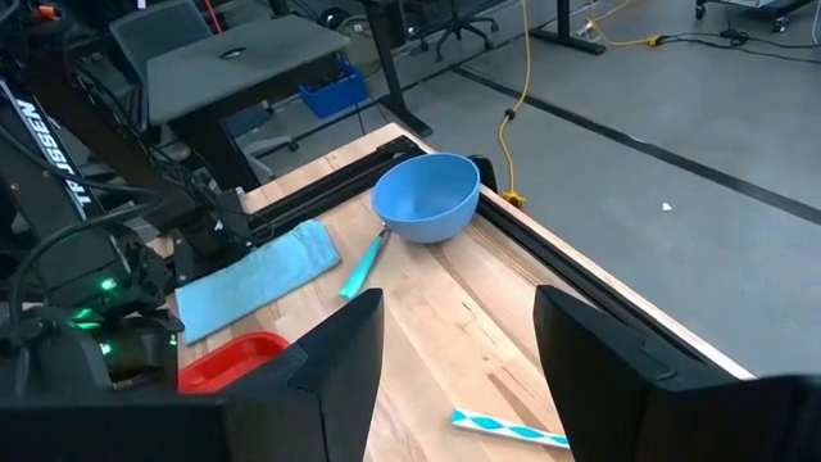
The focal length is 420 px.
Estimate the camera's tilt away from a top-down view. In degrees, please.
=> 49
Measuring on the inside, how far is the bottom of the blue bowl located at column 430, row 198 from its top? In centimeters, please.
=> 6.3
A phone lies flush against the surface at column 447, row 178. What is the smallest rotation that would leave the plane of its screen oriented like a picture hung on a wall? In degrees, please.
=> 37
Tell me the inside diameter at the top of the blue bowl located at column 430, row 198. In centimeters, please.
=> 13.9
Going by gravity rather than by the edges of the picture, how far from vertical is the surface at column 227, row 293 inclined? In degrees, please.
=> 84
